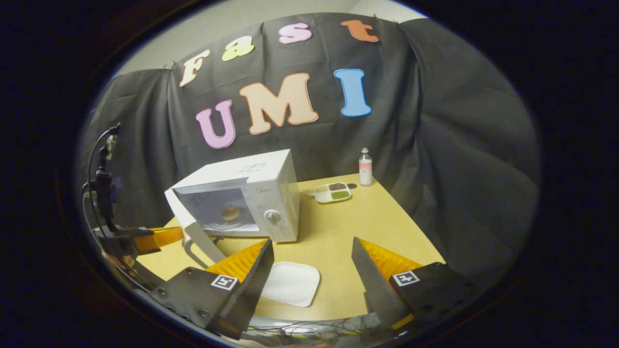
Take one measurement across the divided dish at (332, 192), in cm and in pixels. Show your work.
Actual span: about 16.7 cm
Opposite edges: (312, 196), (350, 189)
Apparent span = sqrt((350 - 312)^2 + (196 - 189)^2) = 39 px
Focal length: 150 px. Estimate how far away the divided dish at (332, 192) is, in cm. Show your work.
Depth = focal length * actual span / apparent span = 150 * 16.7 / 39 = 64.2 cm
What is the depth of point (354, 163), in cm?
78.6
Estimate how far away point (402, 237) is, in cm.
35.9
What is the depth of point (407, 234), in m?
0.362
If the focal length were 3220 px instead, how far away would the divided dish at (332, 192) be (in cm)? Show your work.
Depth = focal length * actual span / apparent span = 3220 * 16.7 / 39 = 1378.8 cm
